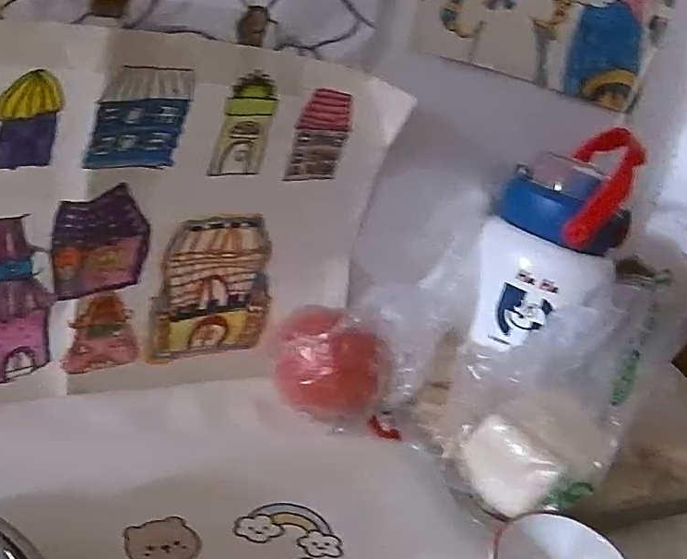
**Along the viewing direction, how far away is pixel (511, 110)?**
approximately 19.4 in

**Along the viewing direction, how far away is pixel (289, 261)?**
approximately 18.0 in

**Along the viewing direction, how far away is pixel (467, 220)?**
approximately 19.5 in

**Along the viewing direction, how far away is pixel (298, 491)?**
approximately 15.0 in

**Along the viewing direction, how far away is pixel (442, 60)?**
approximately 17.5 in

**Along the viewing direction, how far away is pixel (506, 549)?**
approximately 13.1 in

